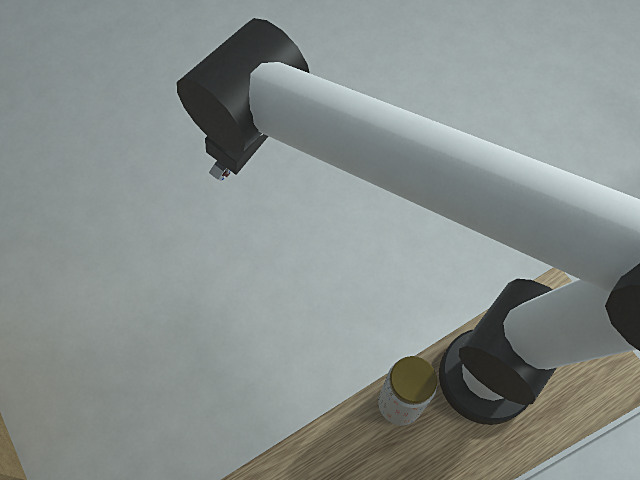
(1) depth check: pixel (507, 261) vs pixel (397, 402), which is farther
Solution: Pixel (507, 261) is the more distant one.
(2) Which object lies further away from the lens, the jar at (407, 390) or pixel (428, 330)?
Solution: It's pixel (428, 330).
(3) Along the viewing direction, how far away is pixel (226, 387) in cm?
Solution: It's 174 cm away.
